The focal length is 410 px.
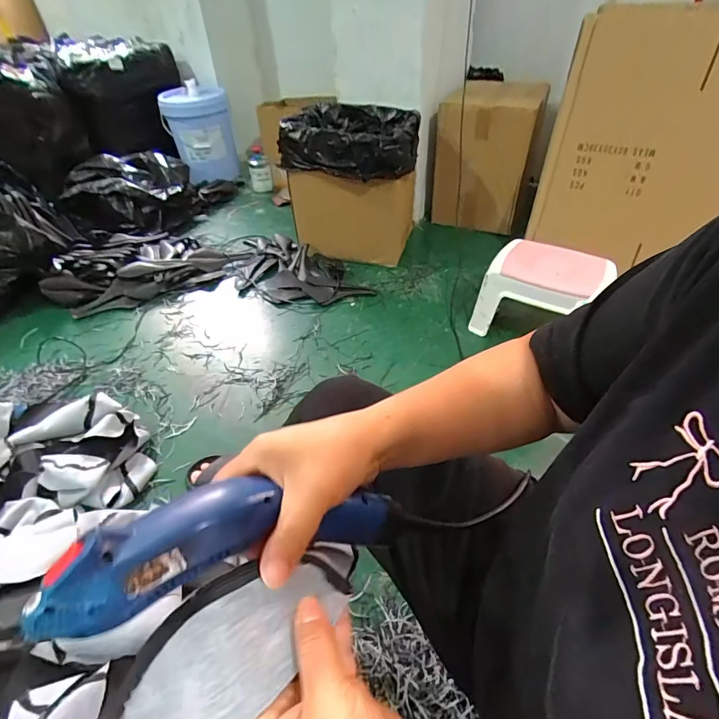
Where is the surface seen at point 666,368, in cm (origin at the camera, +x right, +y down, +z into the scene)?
(17.0, 0.5, 22.8)

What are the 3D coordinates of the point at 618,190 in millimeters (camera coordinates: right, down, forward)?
(738, -481, 1175)

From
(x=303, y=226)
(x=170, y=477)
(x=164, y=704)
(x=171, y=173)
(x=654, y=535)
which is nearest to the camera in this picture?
(x=654, y=535)

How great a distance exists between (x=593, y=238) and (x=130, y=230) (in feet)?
5.235

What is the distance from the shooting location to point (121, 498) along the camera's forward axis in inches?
31.97

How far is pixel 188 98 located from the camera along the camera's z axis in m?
1.635

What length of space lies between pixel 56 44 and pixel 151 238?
83.0cm

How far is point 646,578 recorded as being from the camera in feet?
0.669

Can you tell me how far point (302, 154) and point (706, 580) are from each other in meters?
1.268

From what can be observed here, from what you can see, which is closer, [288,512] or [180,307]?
[288,512]

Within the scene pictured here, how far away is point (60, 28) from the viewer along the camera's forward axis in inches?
65.44

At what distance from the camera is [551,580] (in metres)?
0.245

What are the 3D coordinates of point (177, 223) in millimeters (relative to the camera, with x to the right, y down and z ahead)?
(-725, -542, 1641)

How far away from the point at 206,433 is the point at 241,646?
77.3 centimetres

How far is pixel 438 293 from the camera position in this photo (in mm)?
1295

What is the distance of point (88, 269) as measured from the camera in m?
1.265

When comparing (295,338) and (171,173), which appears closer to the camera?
(295,338)

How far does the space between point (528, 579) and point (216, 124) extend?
206.0 centimetres

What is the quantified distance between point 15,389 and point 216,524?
112.9cm

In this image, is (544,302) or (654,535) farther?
(544,302)

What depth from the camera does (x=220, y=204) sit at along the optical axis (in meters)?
1.753

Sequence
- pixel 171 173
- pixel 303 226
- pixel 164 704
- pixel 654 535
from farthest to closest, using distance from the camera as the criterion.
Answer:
1. pixel 171 173
2. pixel 303 226
3. pixel 164 704
4. pixel 654 535

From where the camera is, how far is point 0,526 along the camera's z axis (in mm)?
770
